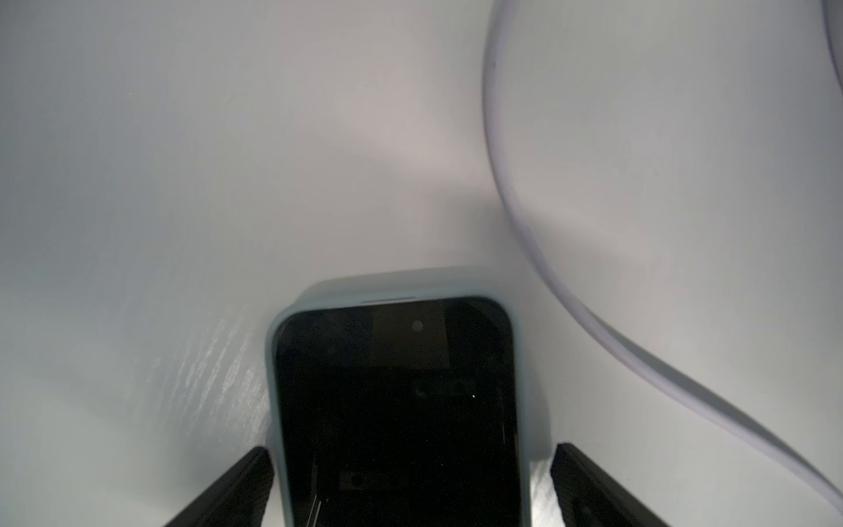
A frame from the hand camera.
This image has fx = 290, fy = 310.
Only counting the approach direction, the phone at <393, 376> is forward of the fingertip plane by 5 mm.
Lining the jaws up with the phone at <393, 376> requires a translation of 6 mm left and 24 mm up.
